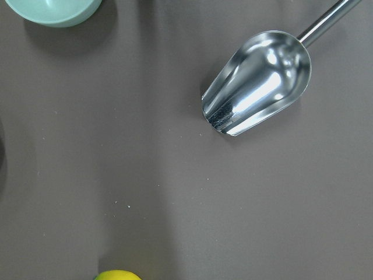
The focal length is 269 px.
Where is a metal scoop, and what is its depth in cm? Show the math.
Position in the image: (256, 82)
Edges: (256, 35), (307, 82)
Apparent size = √((307 - 256)² + (82 - 35)²) = 69 px
Real size ≈ 8.9 cm
Distance = focal length × real size / apparent size = 269 × 8.9 / 69 = 34.7 cm
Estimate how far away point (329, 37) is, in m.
0.374
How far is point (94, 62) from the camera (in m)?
0.383
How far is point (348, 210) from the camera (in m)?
0.375
